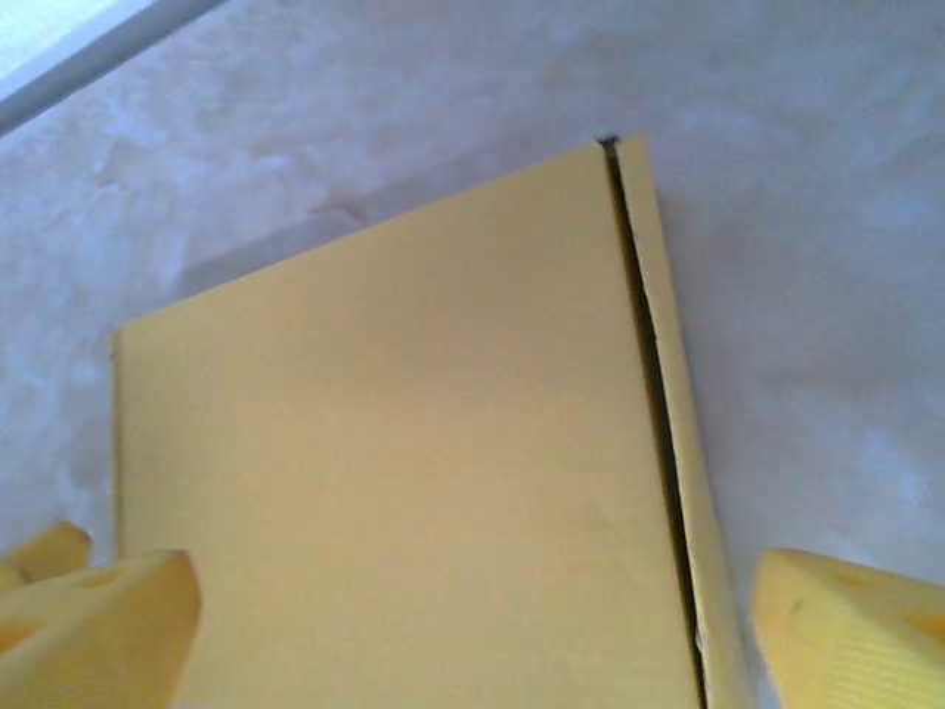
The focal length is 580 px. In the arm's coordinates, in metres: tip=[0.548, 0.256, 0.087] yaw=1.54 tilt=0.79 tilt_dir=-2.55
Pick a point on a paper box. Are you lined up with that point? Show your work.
Paper box: at (386, 473)
Spot straight below the gripper: (563, 548)
Gap right in the picture ≈ -0.048 m
Gap up in the picture ≈ 0.016 m
Picture right, in the arm's axes = (cos(yaw), sin(yaw)) = (cos(1.54), sin(1.54)) = (0.031, 1.000)
Picture up, in the arm's axes = (-sin(yaw), cos(yaw)) = (-1.000, 0.031)
Move = gap right × picture right + gap up × picture up = -0.048 × (0.031, 1.000) + 0.016 × (-1.000, 0.031) = (-0.017, -0.048) m
New position = tip + move = (0.548, 0.256) + (-0.017, -0.048) = (0.531, 0.208) m
Length of the move = √((-0.017)² + (-0.048)²) = 0.051 m
Lined up (within 0.02 m)? 0.051 ≥ 0.02, so no
